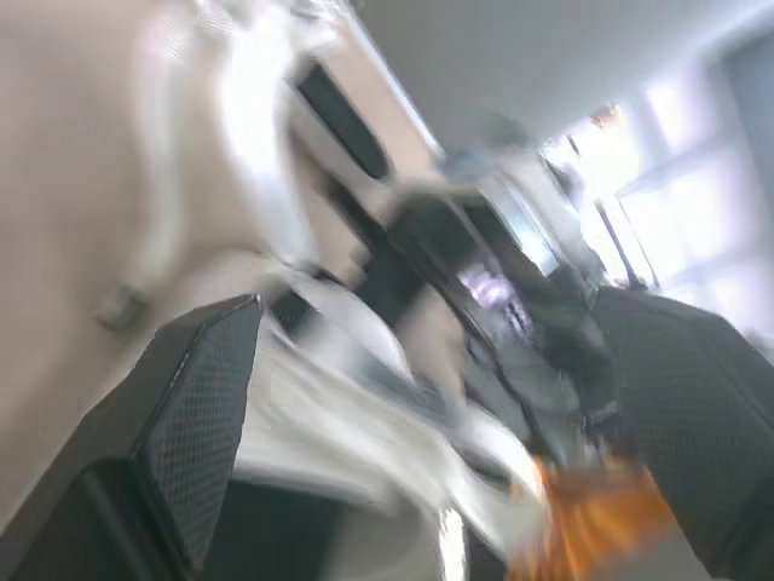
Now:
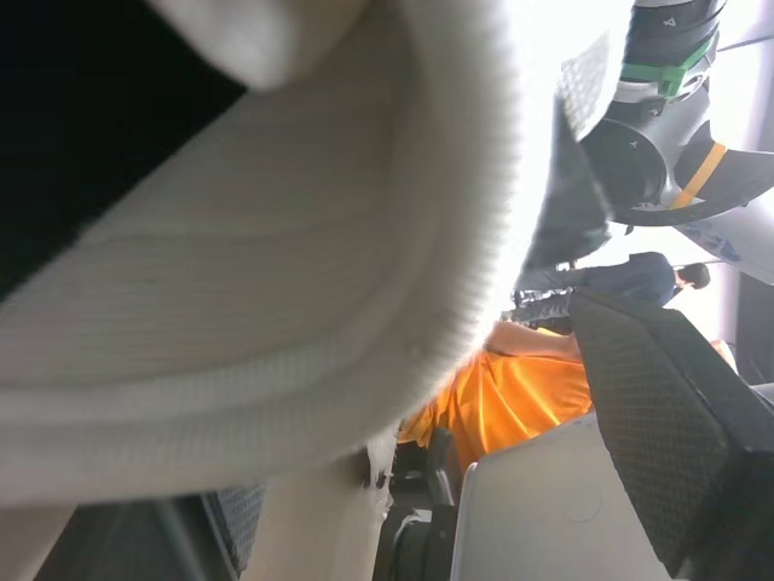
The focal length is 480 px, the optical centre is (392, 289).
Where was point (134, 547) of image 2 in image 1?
out of view
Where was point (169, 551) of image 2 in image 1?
out of view
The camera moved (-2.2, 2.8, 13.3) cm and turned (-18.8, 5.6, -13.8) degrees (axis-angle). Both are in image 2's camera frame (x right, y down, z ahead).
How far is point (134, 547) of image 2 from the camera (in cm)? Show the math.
Same point in image 1: out of view, so can't triangulate
Estimated depth ≈ 6.0 cm
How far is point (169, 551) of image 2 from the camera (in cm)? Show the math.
Same point in image 1: out of view, so can't triangulate
Estimated depth ≈ 6.4 cm
